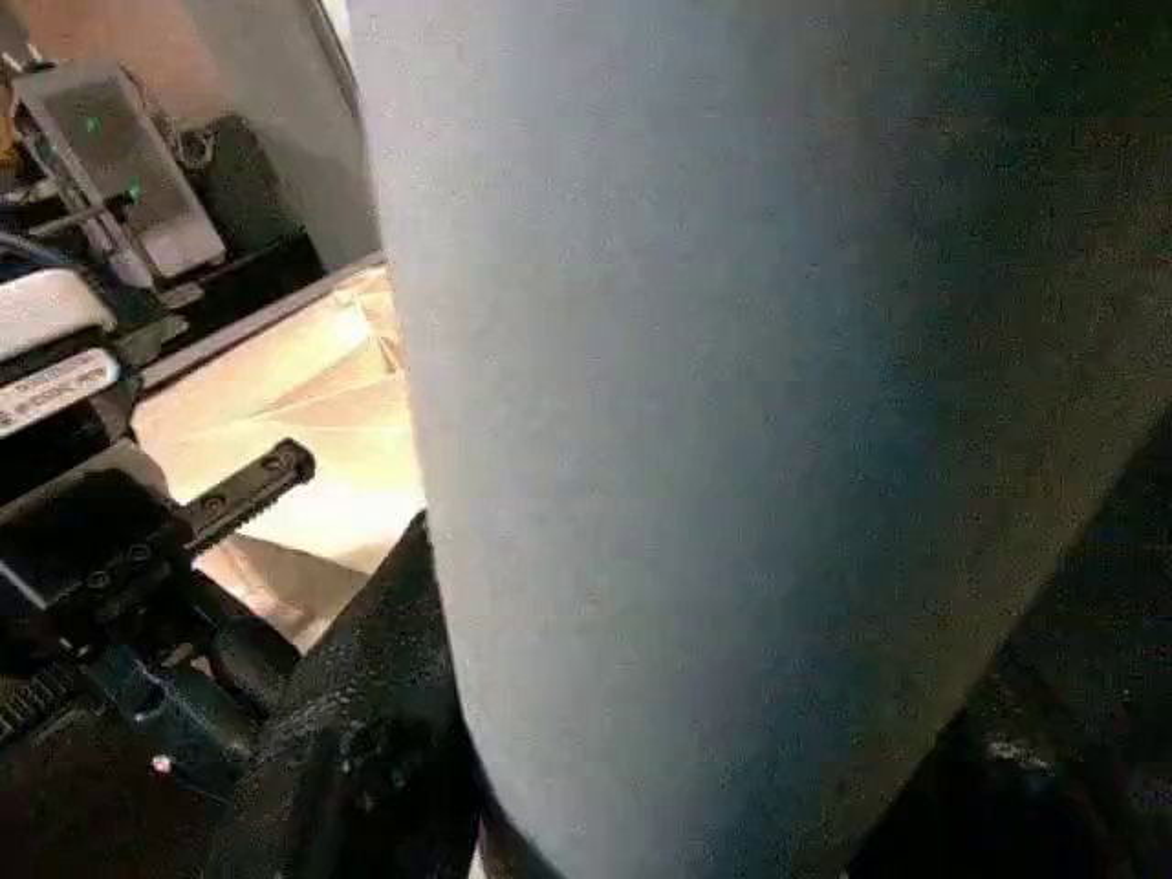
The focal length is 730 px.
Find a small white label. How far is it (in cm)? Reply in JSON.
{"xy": [52, 381], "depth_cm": 19.0}
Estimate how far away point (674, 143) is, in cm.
3.7
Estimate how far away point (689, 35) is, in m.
0.03
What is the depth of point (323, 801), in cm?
6.4
